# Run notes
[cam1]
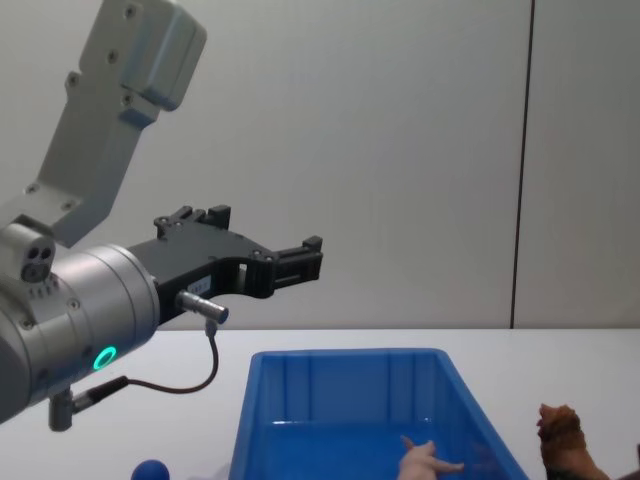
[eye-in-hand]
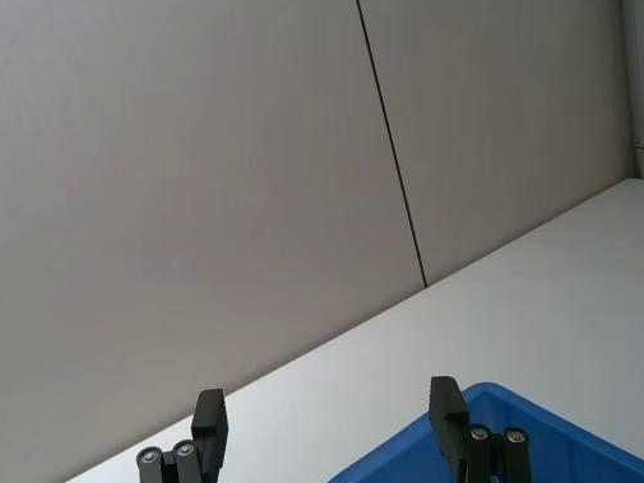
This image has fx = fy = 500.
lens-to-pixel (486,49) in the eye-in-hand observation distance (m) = 0.629
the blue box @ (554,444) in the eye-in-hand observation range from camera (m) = 0.309
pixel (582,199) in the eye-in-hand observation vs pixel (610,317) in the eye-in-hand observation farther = pixel (582,199) in the eye-in-hand observation
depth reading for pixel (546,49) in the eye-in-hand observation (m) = 0.669
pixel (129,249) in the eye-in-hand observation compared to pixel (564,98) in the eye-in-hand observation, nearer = pixel (129,249) in the eye-in-hand observation
